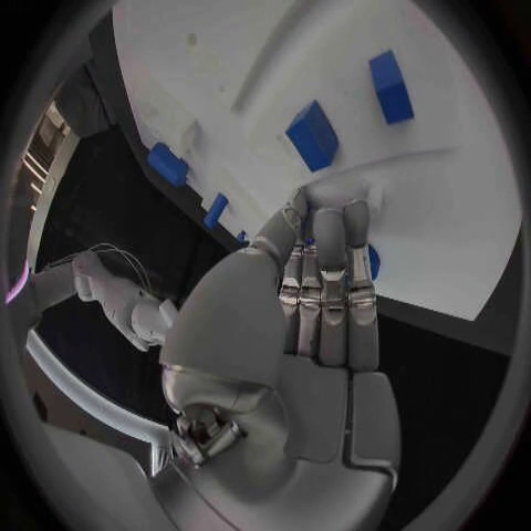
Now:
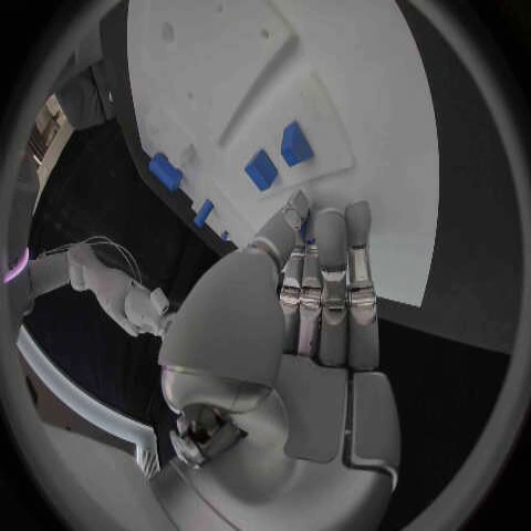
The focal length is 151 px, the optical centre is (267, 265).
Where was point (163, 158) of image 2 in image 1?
[163, 148]
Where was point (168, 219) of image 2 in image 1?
[179, 220]
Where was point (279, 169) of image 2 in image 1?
[337, 140]
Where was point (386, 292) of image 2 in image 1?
[439, 304]
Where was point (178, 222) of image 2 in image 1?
[189, 223]
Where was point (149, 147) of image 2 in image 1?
[147, 137]
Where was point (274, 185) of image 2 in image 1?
[325, 165]
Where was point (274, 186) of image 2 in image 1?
[324, 167]
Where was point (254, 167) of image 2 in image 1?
[306, 129]
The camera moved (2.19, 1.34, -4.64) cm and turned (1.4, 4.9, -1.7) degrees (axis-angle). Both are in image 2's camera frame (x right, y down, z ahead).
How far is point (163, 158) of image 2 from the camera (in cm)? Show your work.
In image 1: (163, 148)
Lens distortion: too large to triangulate
Depth ≈ 20.4 cm
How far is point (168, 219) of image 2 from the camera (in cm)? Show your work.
In image 1: (179, 220)
Lens distortion: too large to triangulate
Depth ≈ 98.1 cm
